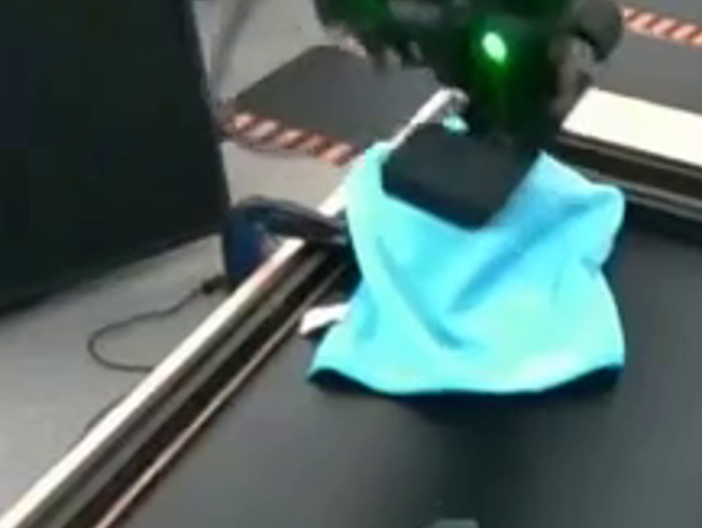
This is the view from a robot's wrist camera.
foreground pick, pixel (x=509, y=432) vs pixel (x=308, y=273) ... Pixel (x=509, y=432).
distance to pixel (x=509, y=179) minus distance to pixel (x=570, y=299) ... -104 mm.
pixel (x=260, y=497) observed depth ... 541 mm.
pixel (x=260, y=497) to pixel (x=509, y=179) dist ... 202 mm.
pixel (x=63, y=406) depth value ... 1853 mm.
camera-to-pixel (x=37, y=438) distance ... 1799 mm.
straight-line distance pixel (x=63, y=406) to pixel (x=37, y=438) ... 75 mm.
